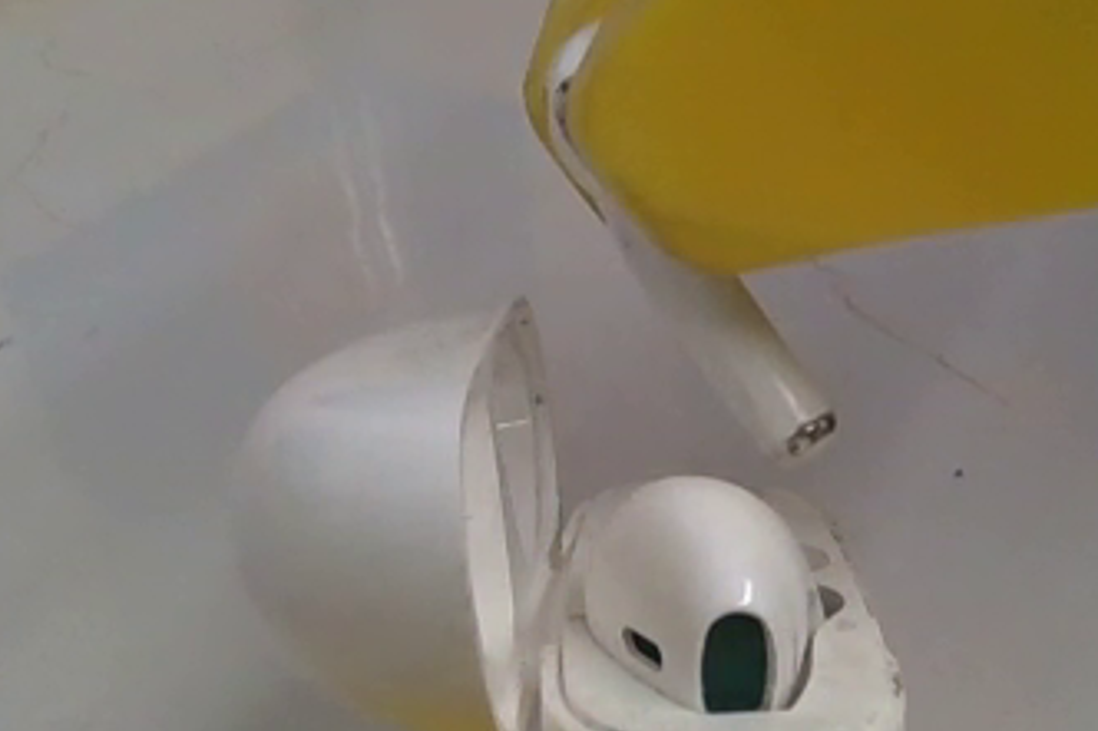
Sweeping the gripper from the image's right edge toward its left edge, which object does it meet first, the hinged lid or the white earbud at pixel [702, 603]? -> the white earbud
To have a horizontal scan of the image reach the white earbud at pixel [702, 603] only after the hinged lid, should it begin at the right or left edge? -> left
